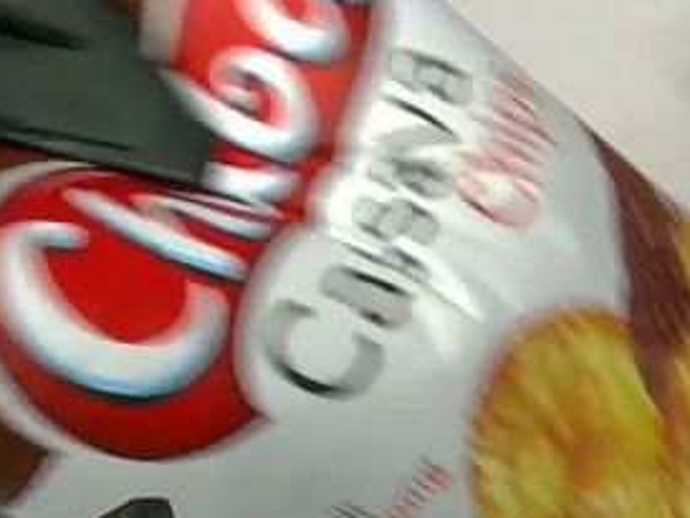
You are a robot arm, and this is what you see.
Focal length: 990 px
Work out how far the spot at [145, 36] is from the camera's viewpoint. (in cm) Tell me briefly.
20.9 cm, roughly.
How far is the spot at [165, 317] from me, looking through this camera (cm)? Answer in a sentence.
It's 16.6 cm away.
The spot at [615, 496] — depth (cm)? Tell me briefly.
Approximately 18.9 cm.
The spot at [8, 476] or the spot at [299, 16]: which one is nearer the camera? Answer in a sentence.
That's the spot at [8, 476].
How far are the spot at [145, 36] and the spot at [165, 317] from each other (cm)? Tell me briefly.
Somewhere around 6.9 cm.
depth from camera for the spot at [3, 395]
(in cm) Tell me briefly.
Close to 15.9 cm.
